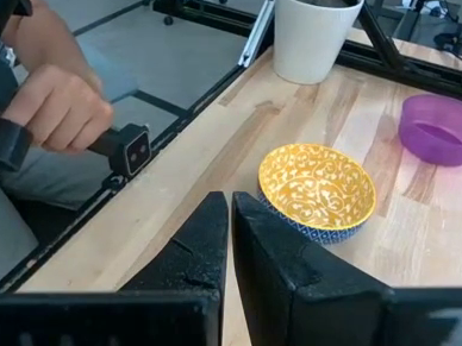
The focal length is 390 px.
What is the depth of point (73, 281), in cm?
36.0
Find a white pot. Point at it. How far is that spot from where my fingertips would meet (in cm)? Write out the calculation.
Where the fingertips would meet: at (234, 218), depth ≈ 10.9 cm
White pot: at (314, 31), depth ≈ 57.5 cm
Forward = object depth - fingertip depth = 57.5 - 10.9 = 46.6 cm
Right of the fingertips ≈ 16.5 cm
Down from the fingertips ≈ -19.8 cm
Total distance = √(forward² + right² + down²) = √(46.6² + 16.5² + (-19.8)²) = 53.3 cm
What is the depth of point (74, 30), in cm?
255.1
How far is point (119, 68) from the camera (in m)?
0.757
